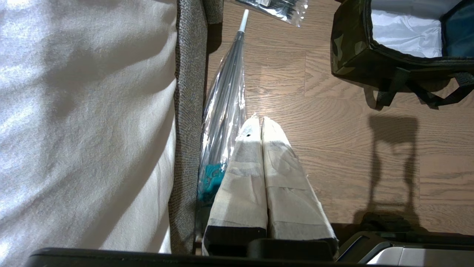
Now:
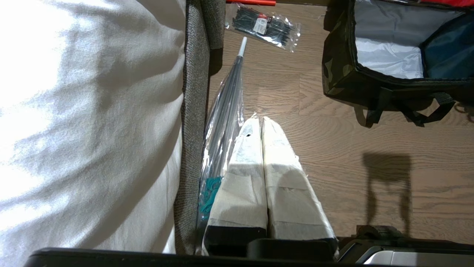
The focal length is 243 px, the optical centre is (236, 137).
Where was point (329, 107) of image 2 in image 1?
[337, 88]
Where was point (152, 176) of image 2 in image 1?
[139, 182]
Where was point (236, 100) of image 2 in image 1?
[236, 81]
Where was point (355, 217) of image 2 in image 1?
[360, 204]
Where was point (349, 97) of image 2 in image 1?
[359, 77]
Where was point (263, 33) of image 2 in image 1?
[267, 5]
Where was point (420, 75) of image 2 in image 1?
[439, 52]
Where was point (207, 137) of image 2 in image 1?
[206, 121]
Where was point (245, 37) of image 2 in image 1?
[246, 9]
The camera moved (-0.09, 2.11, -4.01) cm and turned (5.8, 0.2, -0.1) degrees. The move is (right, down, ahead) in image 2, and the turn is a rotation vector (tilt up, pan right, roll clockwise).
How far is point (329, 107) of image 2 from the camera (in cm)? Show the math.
Same point in image 1: (337, 88)
Lens distortion: small
Without the rotation = (337, 88) rotated by (-5.8, -0.2, 0.1) degrees = (335, 113)
Parallax in x = 335 - 329 = 6 px, too small to triangulate
Depth ≈ 70.5 cm
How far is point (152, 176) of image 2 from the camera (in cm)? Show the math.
Same point in image 1: (139, 182)
Lens distortion: small
Without the rotation = (139, 182) rotated by (-5.8, -0.2, 0.1) degrees = (136, 208)
Parallax in y = 208 - 176 = 32 px
Pixels from centre = 208 - 137 = 71 px
Depth = (focal length · move down - pixels from centre · move ahead) / parallax = (243 · 2.11 - 71 · (-4.01)) / 32 = (512.73 - (-284.71)) / 32 = 797.44 / 32 = 24.9 cm
